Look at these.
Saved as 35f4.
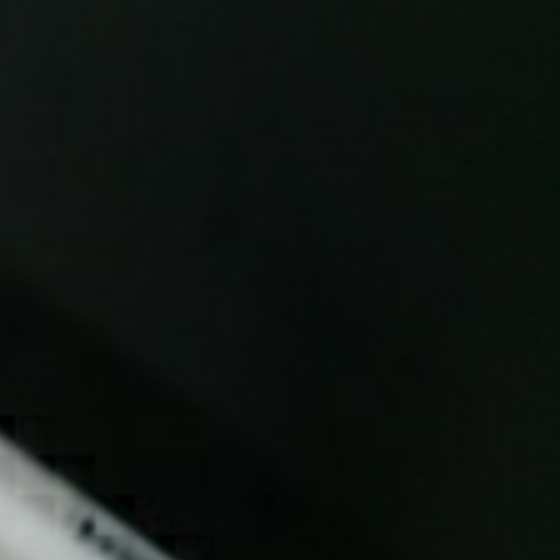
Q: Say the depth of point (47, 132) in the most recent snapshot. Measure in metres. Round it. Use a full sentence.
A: The distance from the camera to point (47, 132) in the most recent snapshot is 0.19 m.
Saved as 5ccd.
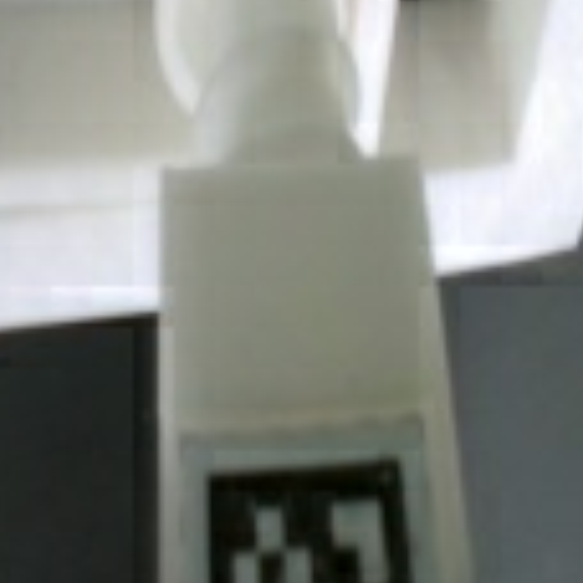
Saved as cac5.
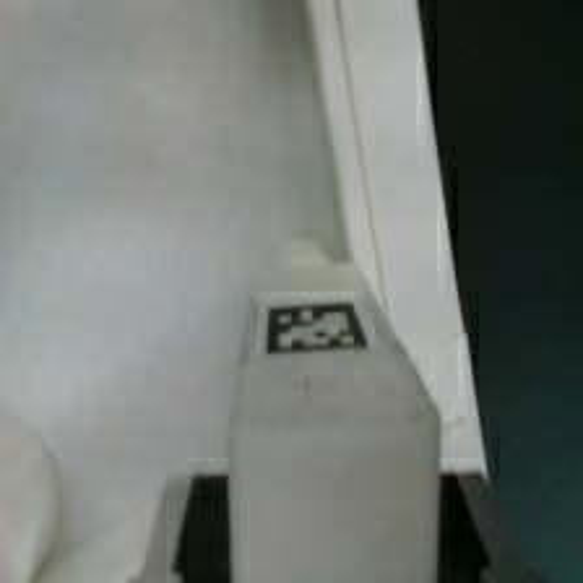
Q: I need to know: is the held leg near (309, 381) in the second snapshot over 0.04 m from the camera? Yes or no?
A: yes
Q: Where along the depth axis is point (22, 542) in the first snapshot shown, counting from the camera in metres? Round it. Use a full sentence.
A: The distance between the lens and point (22, 542) in the first snapshot shown is 0.16 m.
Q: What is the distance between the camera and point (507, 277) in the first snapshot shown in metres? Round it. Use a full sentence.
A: From where the picture was taken, point (507, 277) in the first snapshot shown is about 0.21 m away.
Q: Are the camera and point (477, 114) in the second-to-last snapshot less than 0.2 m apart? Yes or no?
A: yes
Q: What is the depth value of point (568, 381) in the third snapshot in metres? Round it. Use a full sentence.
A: The camera is separated from point (568, 381) in the third snapshot by 0.16 m.
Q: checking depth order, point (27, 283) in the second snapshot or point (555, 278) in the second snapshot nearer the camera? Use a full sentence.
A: For point (27, 283) in the second snapshot versus point (555, 278) in the second snapshot, closer to the camera is point (27, 283) in the second snapshot.
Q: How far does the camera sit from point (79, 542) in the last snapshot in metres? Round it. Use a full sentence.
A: In camera coordinates, point (79, 542) in the last snapshot has a depth of 0.16 m.
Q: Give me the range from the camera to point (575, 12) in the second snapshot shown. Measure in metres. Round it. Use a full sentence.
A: As far as I can tell, point (575, 12) in the second snapshot shown is 0.15 m from the camera.
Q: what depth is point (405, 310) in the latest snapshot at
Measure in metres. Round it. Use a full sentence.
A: As far as I can tell, point (405, 310) in the latest snapshot is 0.13 m from the camera.
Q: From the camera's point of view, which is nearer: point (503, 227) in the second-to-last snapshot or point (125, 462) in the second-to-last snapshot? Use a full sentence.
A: Between point (503, 227) in the second-to-last snapshot and point (125, 462) in the second-to-last snapshot, the lens is nearest to point (503, 227) in the second-to-last snapshot.
